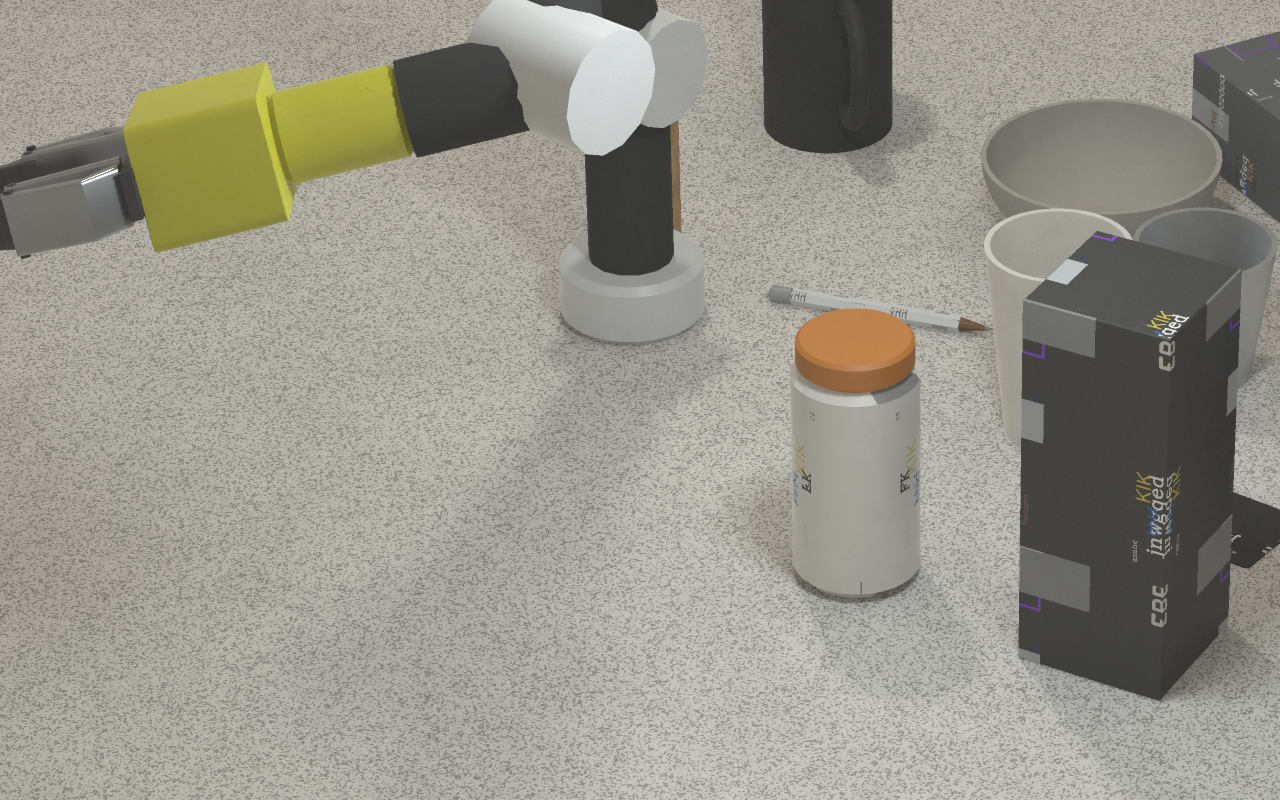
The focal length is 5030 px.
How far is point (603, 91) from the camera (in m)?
2.215
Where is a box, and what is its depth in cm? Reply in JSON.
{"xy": [1127, 462], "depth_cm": 229.9}
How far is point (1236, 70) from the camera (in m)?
2.757
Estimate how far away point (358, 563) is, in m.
2.477
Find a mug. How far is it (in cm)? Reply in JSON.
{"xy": [827, 73], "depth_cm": 279.5}
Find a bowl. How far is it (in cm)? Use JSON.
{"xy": [1101, 160], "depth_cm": 276.7}
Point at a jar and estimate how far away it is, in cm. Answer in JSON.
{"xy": [856, 453], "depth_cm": 238.8}
